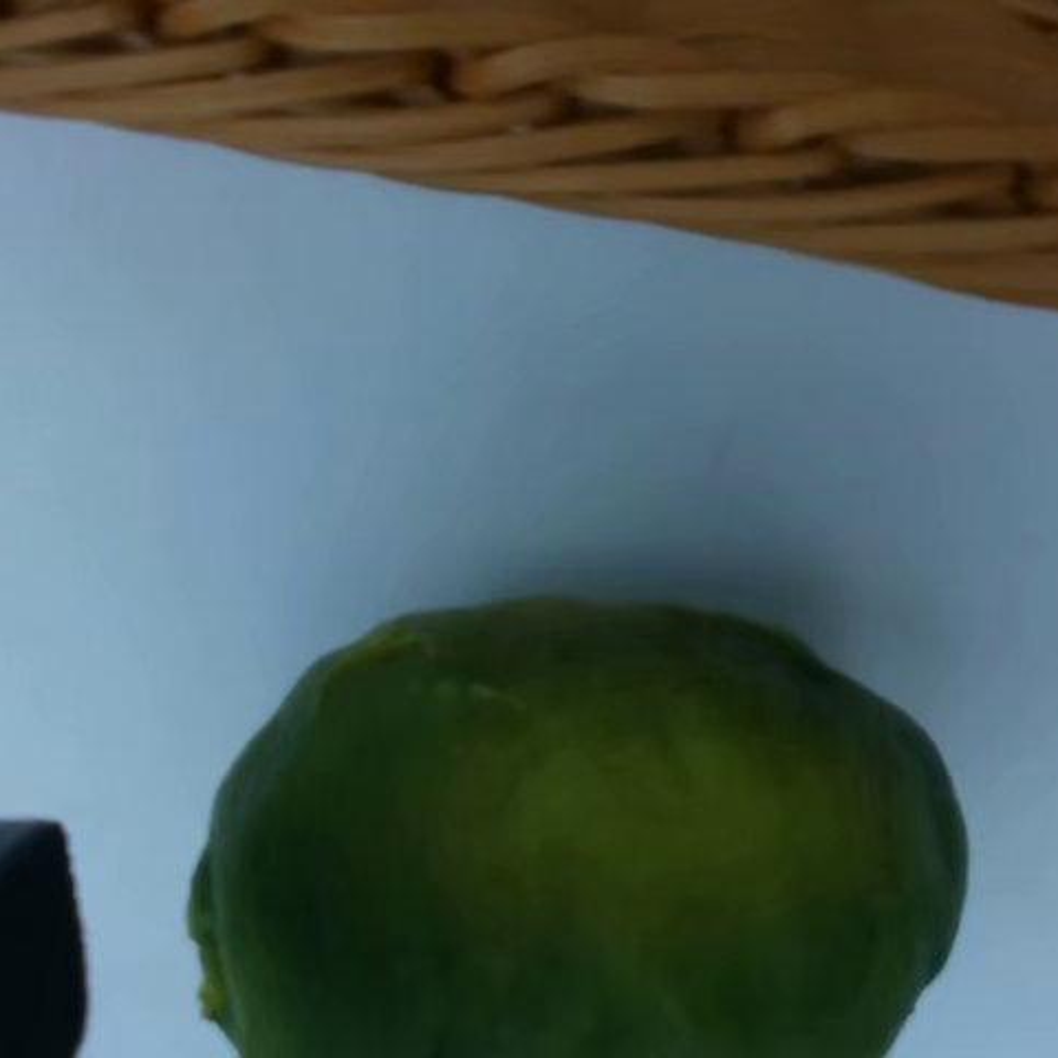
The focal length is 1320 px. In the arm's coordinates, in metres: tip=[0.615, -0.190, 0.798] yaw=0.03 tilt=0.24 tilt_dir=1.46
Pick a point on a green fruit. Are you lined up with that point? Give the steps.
Green fruit: pixel (576, 836)
Spot straight below the gripper: (601, 825)
Error right in the image ≈ -0.003 m
Error up in the image ≈ -0.001 m
Image right, in the arm's axes = (cos(yaw), sin(yaw)) = (cos(0.03), sin(0.03)) = (1.000, 0.030)
Image up, in the arm's axes = (-sin(yaw), cos(yaw)) = (-0.030, 1.000)
Move = error right × image right + error up × image up = -0.003 × (1.000, 0.030) + (-0.001) × (-0.030, 1.000) = (-0.003, -0.001) m
Target = tip + move = (0.615, -0.190) + (-0.003, -0.001) = (0.612, -0.191) m
Length of the move = √((-0.003)² + (-0.001)²) = 0.003 m
Lined up (within 0.02 m)? 0.003 < 0.02, so yes
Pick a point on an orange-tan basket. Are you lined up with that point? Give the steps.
Orange-tan basket: pixel (585, 111)
Spot straight below the gripper: (601, 825)
Error right in the image ≈ -0.001 m
Error up in the image ≈ 0.069 m
Image right, in the arm's axes = (cos(yaw), sin(yaw)) = (cos(0.03), sin(0.03)) = (1.000, 0.030)
Image up, in the arm's axes = (-sin(yaw), cos(yaw)) = (-0.030, 1.000)
Move = error right × image right + error up × image up = -0.001 × (1.000, 0.030) + 0.069 × (-0.030, 1.000) = (-0.003, 0.069) m
Target = tip + move = (0.615, -0.190) + (-0.003, 0.069) = (0.612, -0.121) m
Length of the move = √((-0.003)² + 0.069²) = 0.069 m
Lined up (within 0.02 m)? 0.069 ≥ 0.02, so no
